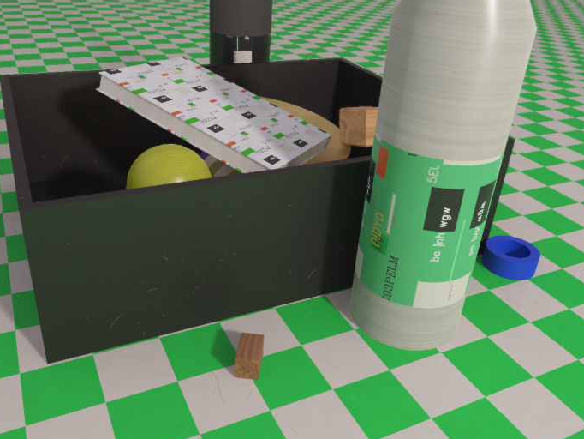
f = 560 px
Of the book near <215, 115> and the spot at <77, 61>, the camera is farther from the spot at <77, 61>.
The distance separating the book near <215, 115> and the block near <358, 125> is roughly 13.9cm.
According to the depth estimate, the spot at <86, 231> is 35.3cm from the camera.
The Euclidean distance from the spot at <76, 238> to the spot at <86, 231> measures 0.8cm.
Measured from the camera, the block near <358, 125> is 53.8cm away.
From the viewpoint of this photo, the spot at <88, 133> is 61.7cm away.
